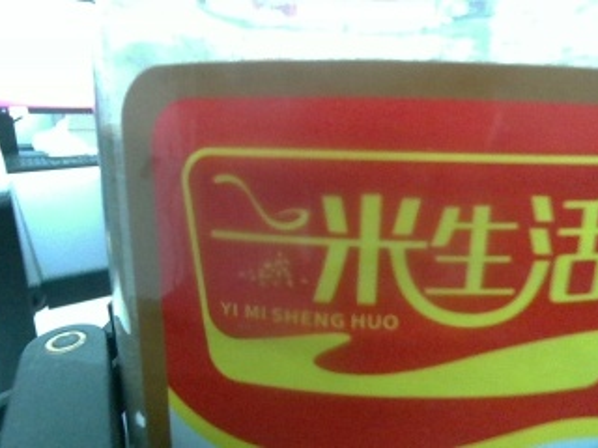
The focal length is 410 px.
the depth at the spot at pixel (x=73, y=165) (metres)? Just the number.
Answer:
1.22
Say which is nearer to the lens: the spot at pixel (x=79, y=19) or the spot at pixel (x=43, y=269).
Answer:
spot at pixel (x=43, y=269)
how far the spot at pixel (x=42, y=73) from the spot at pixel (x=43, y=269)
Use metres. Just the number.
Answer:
1.39
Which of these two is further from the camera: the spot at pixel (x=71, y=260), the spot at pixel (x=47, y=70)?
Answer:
spot at pixel (x=47, y=70)
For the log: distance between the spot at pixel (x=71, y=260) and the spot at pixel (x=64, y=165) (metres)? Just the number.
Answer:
1.24
